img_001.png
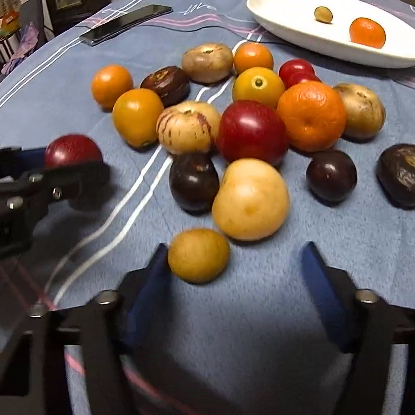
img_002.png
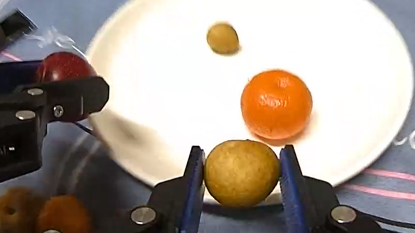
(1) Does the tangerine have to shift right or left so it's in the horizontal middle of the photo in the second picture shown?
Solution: Left.
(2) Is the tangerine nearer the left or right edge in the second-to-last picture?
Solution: Right.
